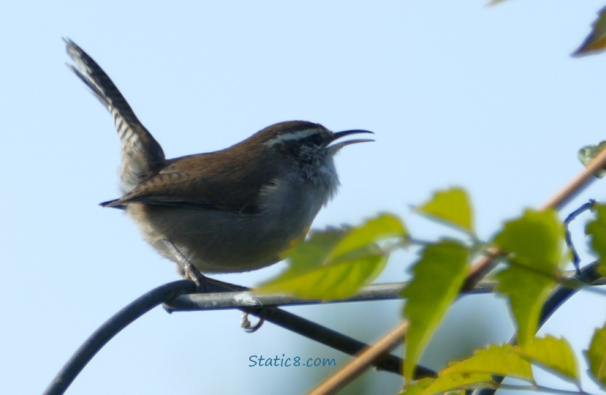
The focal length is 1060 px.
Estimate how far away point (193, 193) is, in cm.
32.8
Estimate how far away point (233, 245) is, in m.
0.32
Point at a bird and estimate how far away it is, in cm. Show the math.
Location: (218, 186)
Edges: (121, 160), (315, 213)
Apparent size = √((315 - 121)² + (213 - 160)²) = 201 px
Actual size ≈ 6.3 cm
Depth = focal length · actual size / apparent size = 1060 · 6.3 / 201 = 33.2 cm
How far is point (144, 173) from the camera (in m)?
0.35
